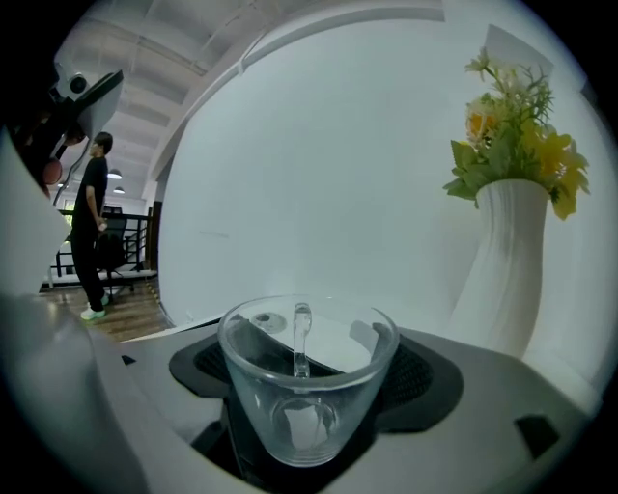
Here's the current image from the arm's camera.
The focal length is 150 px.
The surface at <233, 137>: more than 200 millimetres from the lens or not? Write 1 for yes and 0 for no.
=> 1
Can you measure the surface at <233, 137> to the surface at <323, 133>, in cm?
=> 45.2 centimetres.
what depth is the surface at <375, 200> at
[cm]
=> 25.9 centimetres.
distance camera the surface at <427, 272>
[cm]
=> 21.5 centimetres.
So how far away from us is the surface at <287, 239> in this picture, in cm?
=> 35.0 centimetres.
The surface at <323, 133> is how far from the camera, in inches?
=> 12.1 inches.
